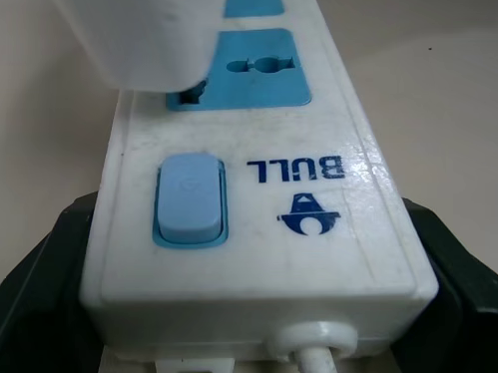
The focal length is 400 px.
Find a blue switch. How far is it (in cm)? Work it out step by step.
Pixel: (192, 198)
Edge pixels: (155, 200), (226, 200)
Apparent span = 226 - 155 = 71 px
Physical span ≈ 1.2 cm
Distance = focal length × physical span / apparent span = 400 × 1.2 / 71 = 6.8 cm
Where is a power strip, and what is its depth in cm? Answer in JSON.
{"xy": [247, 196], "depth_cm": 6.9}
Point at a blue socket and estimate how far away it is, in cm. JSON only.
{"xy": [262, 76], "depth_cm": 9.2}
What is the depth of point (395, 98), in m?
0.14
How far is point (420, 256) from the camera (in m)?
0.06
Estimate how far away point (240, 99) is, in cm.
8.7
